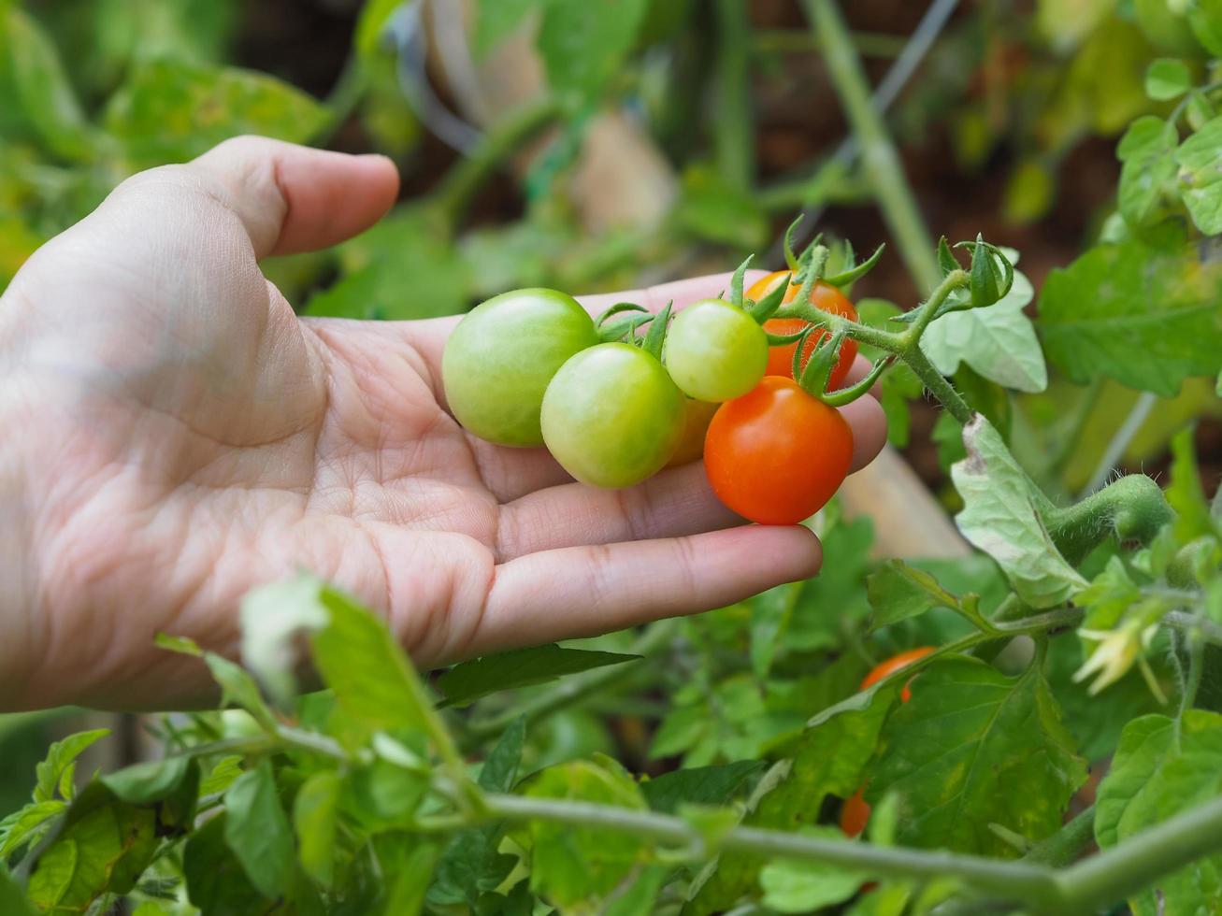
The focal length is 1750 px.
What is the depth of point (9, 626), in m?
0.297
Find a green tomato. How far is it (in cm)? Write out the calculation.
Location: (510, 362)
Edge pixels: (466, 426), (560, 292)
Apparent size = sqrt((560 - 466)^2 + (426 - 292)^2) = 164 px
Physical size: about 3.1 cm
Distance = focal length * physical size / apparent size = 1750 * 3.1 / 164 = 33.1 cm
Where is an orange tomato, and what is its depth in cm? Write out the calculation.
Location: (796, 323)
Edge pixels: (769, 274), (843, 381)
Apparent size = sqrt((843 - 769)^2 + (381 - 274)^2) = 130 px
Physical size: about 2.4 cm
Distance = focal length * physical size / apparent size = 1750 * 2.4 / 130 = 32.3 cm
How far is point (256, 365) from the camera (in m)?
0.347
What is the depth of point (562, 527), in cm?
34.7
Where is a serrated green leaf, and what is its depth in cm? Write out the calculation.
Location: (203, 111)
Edge pixels: (103, 116), (321, 107)
Apparent size = sqrt((321 - 103)^2 + (116 - 107)^2) = 218 px
Physical size: about 6.1 cm
Distance = focal length * physical size / apparent size = 1750 * 6.1 / 218 = 49.0 cm
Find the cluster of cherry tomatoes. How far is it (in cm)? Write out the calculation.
Location: (663, 393)
Edge pixels: (442, 359), (846, 422)
Apparent size = sqrt((846 - 442)^2 + (422 - 359)^2) = 409 px
Physical size: about 7.3 cm
Distance = focal length * physical size / apparent size = 1750 * 7.3 / 409 = 31.2 cm
